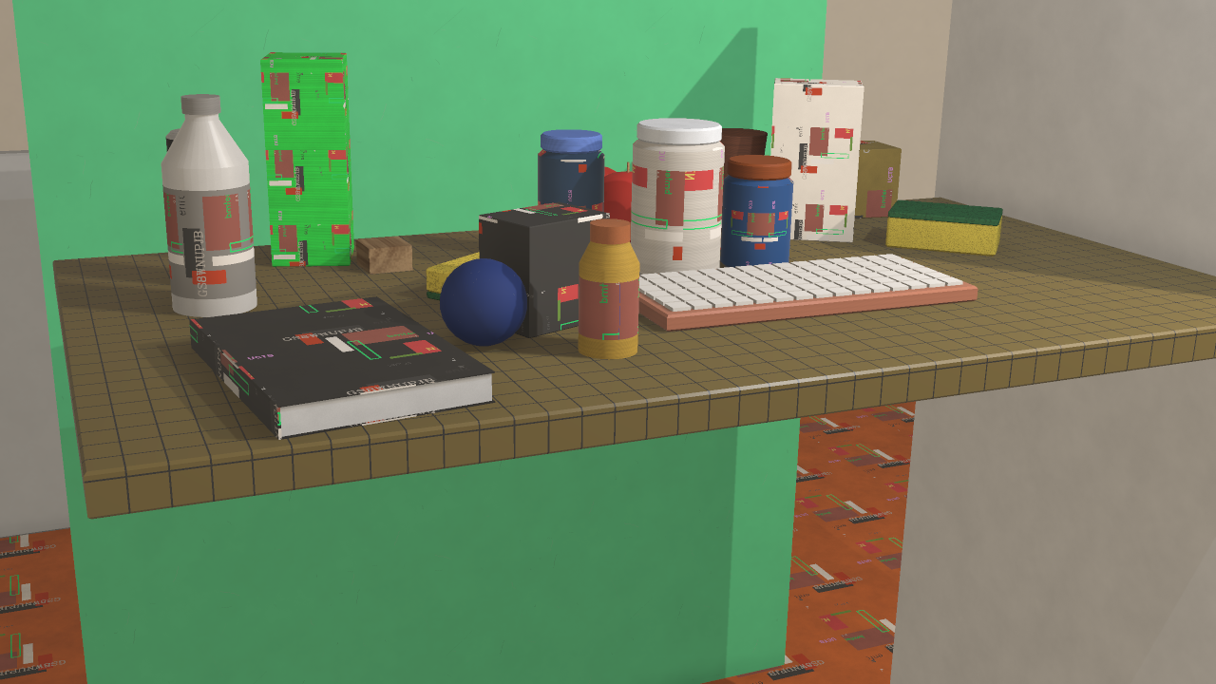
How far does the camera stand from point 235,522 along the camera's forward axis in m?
1.728

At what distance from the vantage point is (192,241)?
1.057m

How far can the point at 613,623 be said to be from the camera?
2016 millimetres

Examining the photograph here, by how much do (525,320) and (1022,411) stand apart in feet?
2.493

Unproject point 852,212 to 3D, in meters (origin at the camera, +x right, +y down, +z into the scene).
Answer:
(0.255, -0.135, 1.377)

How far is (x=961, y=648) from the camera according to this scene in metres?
1.700

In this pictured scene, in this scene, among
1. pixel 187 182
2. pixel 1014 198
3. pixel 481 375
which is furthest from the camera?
pixel 1014 198

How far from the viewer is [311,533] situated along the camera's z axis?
1.776 meters

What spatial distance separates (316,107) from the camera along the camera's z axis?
1203mm

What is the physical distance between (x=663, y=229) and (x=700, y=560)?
969 millimetres

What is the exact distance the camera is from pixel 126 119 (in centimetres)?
154.0

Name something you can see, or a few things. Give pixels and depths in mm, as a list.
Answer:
- ball (483,302): 974 mm
- box (308,158): 1215 mm

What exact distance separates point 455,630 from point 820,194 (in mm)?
896

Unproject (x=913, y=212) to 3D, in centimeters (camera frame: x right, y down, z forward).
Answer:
(31.4, -13.3, 135.7)

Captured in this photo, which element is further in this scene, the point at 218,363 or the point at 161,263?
the point at 161,263

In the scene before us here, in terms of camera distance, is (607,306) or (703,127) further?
(703,127)

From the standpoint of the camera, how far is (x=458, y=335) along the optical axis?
3.267ft

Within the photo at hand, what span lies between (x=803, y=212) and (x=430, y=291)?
0.442 meters
